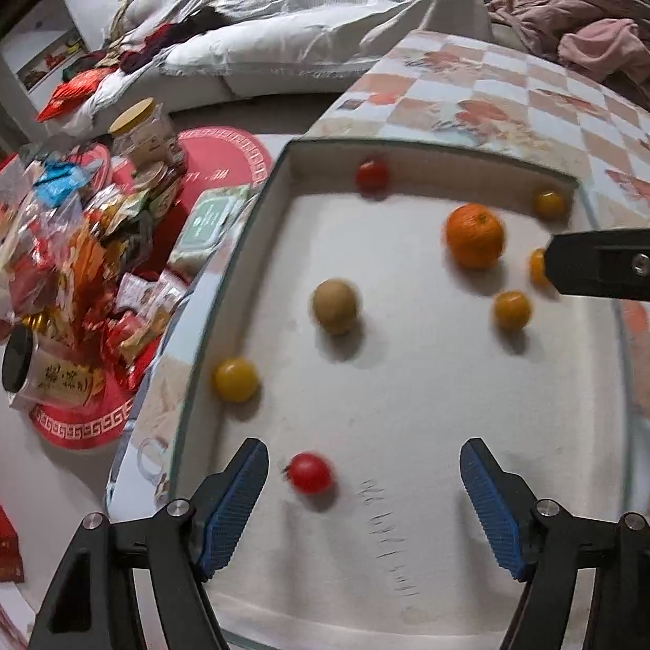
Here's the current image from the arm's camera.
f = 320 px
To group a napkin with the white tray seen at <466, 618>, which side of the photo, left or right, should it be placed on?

Right.

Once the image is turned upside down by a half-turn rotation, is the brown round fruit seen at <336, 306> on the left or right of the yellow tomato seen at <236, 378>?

Left.

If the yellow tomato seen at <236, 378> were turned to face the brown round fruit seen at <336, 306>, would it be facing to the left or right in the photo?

Right.

